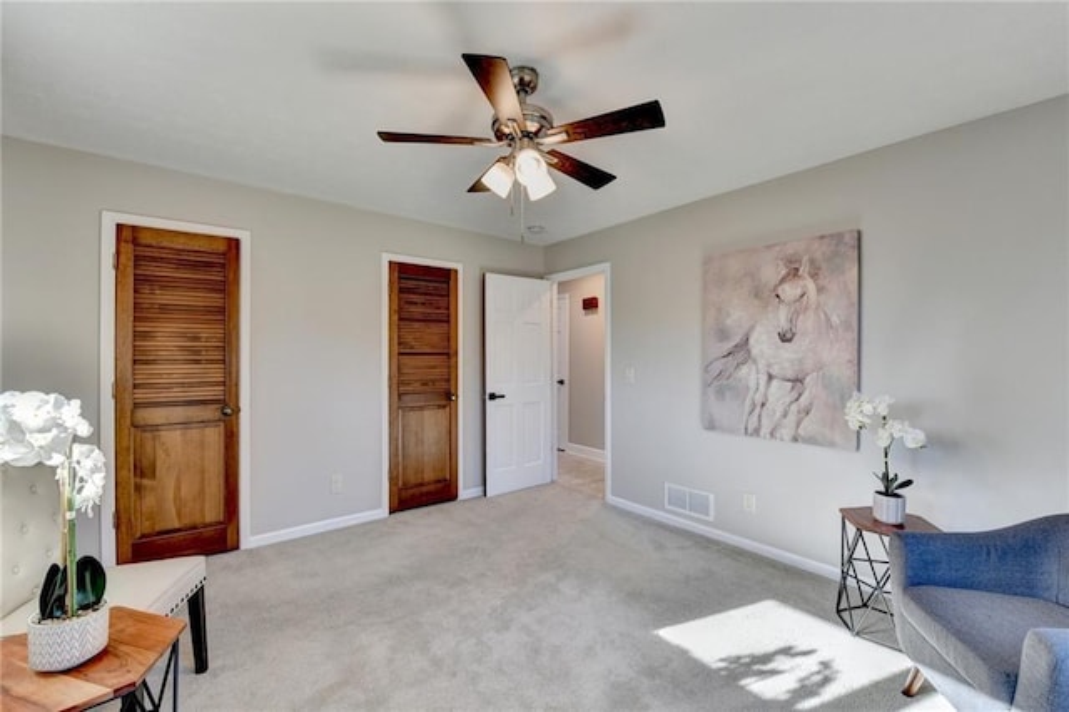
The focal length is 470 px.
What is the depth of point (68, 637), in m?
1.146
